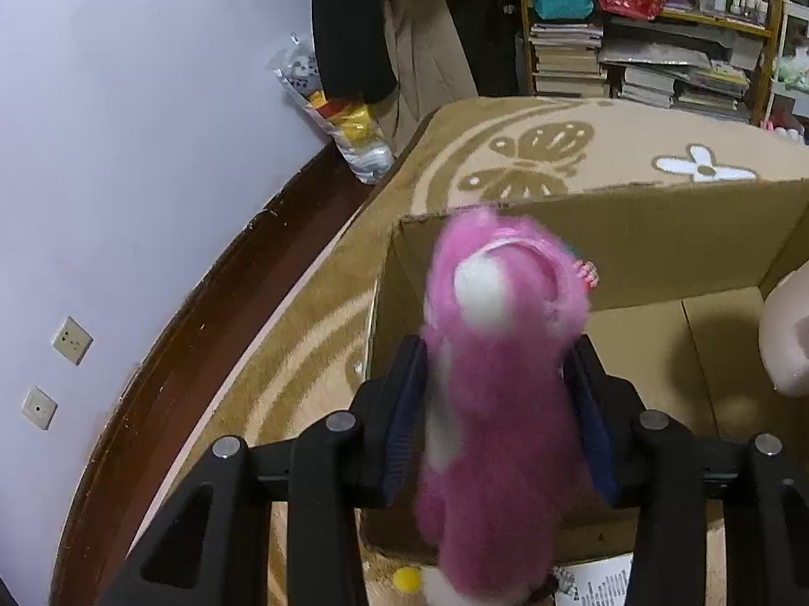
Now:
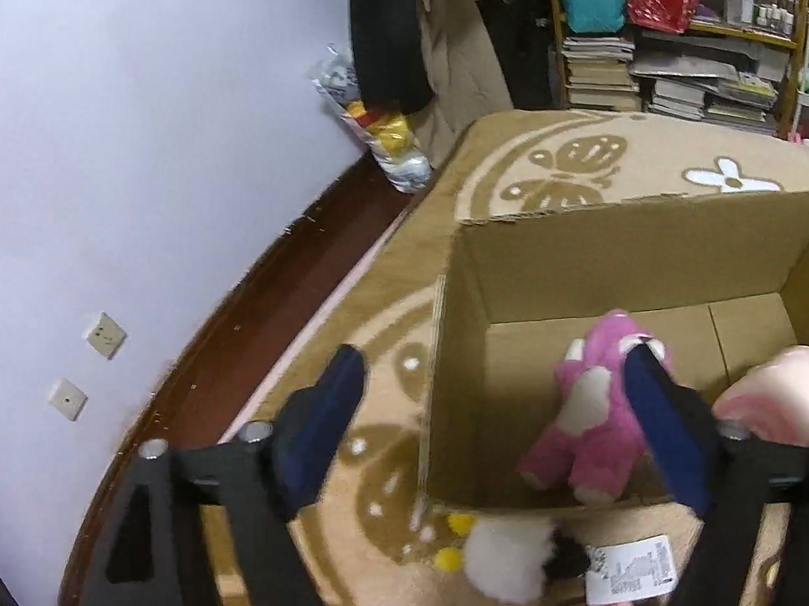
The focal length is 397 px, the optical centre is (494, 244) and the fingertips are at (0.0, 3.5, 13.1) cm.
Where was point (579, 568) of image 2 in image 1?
[546, 589]
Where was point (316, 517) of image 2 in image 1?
[274, 534]
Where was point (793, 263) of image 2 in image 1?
[774, 256]
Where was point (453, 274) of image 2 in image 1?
[389, 276]
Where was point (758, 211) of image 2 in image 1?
[738, 201]
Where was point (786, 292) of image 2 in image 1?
[765, 285]
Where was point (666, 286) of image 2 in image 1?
[636, 281]
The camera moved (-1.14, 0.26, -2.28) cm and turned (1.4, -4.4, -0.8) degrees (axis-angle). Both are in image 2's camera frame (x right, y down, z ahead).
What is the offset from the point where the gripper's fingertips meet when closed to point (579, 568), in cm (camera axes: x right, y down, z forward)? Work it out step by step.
Same point in image 1: (546, 589)
Lens distortion: too large to triangulate
Estimated depth ≈ 15.5 cm
Right of the camera ≈ 4.5 cm
Down from the camera ≈ 17.3 cm
From the fingertips = (right, down, depth) - fingertips = (4.5, 17.3, 15.5) - (0.0, 3.5, 13.1) = (4.5, 13.8, 2.4) cm
Between the fingers? no
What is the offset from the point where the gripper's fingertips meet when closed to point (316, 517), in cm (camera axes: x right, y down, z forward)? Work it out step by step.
Same point in image 1: (274, 534)
Lens distortion: too large to triangulate
Estimated depth ≈ 20.7 cm
Right of the camera ≈ -12.4 cm
Down from the camera ≈ 19.1 cm
From the fingertips = (right, down, depth) - fingertips = (-12.4, 19.1, 20.7) - (0.0, 3.5, 13.1) = (-12.4, 15.6, 7.6) cm
Between the fingers? no
